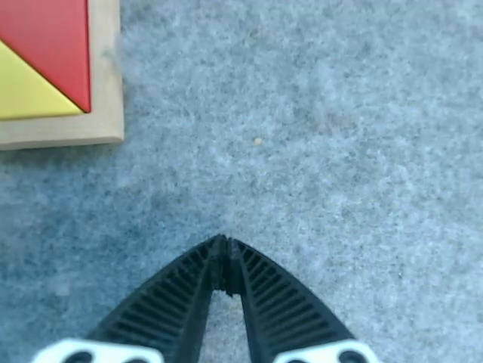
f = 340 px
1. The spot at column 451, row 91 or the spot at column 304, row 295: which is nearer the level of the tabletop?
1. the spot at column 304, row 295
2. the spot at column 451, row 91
2
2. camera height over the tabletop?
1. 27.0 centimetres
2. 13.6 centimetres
2
